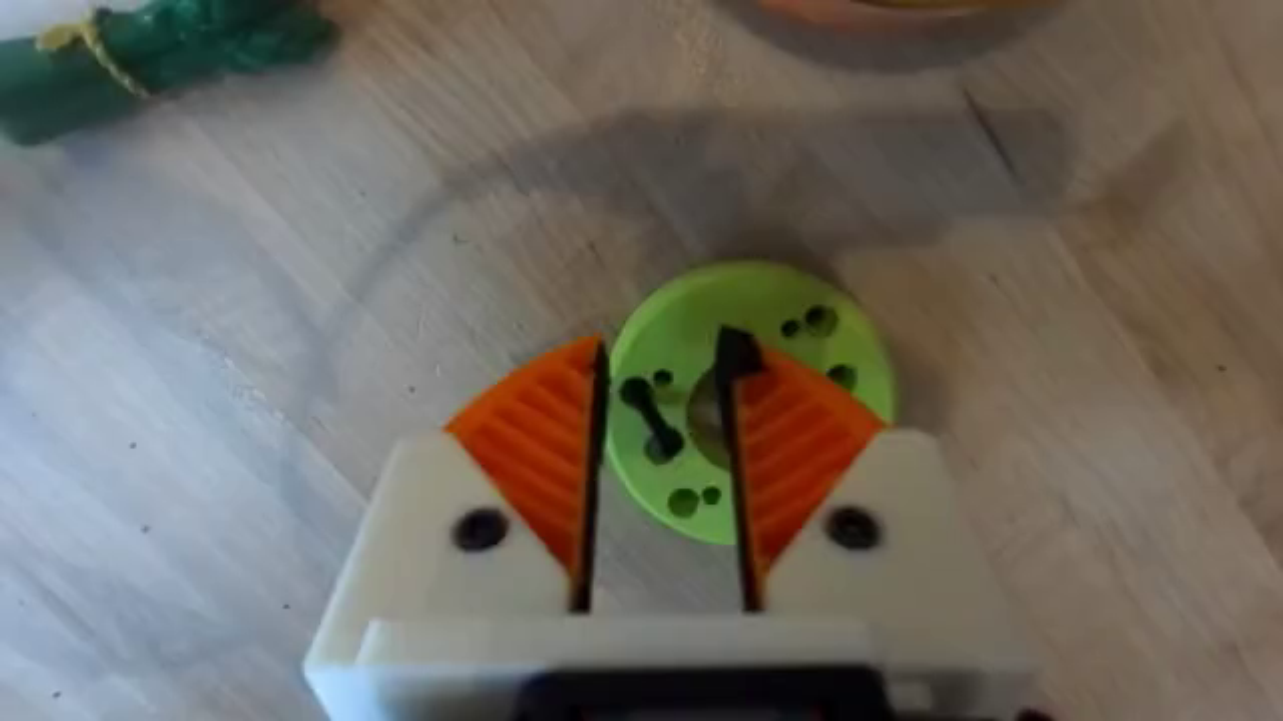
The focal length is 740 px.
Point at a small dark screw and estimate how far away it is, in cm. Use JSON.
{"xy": [646, 407], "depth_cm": 22.0}
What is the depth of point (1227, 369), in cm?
25.3
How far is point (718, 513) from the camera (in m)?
0.23
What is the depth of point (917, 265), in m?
0.24
